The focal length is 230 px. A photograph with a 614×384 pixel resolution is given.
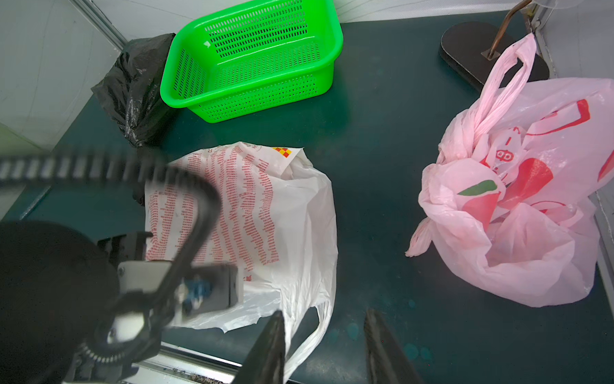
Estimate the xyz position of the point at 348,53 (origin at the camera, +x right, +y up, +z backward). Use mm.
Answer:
(102, 312, -557)

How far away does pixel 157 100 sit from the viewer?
54.1cm

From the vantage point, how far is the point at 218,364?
33.8cm

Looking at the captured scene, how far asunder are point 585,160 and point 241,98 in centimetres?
52.2

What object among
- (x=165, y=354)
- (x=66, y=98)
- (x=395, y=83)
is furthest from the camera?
(x=66, y=98)

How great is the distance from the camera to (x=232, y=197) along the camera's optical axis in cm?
31.9

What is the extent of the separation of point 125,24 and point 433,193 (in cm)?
99.4

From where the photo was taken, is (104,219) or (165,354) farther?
(104,219)

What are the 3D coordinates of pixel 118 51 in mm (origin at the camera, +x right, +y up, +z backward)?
(-618, 430, -794)

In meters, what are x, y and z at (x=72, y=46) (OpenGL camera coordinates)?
(-0.662, 0.383, -0.690)

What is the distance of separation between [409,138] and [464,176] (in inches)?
8.86

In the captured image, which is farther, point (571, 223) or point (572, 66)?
point (572, 66)

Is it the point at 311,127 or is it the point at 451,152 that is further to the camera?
the point at 311,127

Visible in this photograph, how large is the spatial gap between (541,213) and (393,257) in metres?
0.177

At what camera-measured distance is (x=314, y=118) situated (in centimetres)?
49.3

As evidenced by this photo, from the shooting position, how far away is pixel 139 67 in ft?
1.724

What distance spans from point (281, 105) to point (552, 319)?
0.557 meters

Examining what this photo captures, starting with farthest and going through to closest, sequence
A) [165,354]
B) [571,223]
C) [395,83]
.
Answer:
[395,83] > [165,354] > [571,223]

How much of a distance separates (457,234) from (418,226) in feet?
0.453

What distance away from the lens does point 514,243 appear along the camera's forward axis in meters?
0.238

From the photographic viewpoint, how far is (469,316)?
294 mm

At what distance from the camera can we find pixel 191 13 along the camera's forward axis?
678mm

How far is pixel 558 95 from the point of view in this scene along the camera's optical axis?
0.230m
